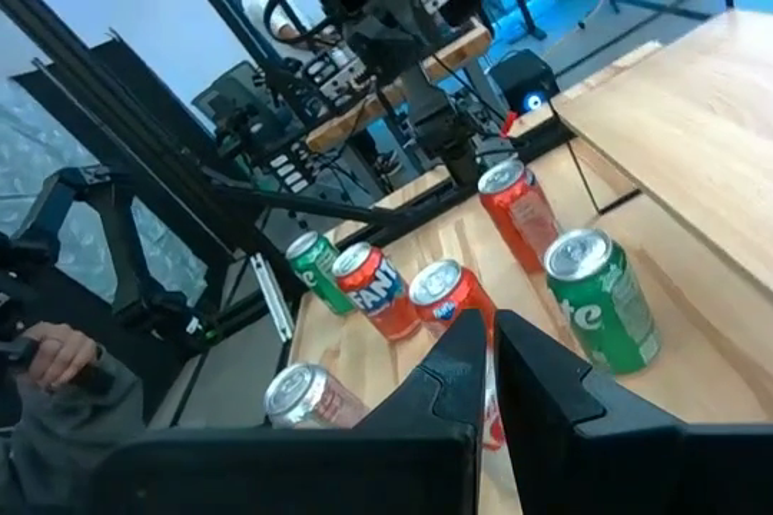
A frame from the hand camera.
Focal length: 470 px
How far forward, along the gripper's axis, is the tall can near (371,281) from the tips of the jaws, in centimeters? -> roughly 32.7 centimeters
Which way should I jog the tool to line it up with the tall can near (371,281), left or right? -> left
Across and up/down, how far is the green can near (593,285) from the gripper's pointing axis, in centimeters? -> 7.8 centimeters right, 6.6 centimeters down
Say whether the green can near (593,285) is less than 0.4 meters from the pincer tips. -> yes
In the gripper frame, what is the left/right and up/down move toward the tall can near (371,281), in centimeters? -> 9.1 centimeters left, 13.2 centimeters down
